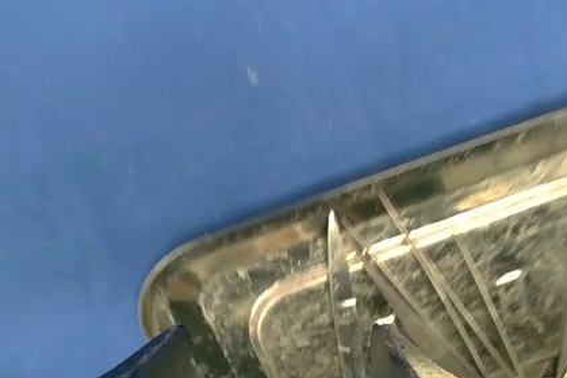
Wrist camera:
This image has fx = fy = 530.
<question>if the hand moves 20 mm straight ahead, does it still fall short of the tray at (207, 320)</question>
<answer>yes</answer>
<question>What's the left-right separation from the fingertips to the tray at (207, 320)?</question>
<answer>left: 3 cm</answer>
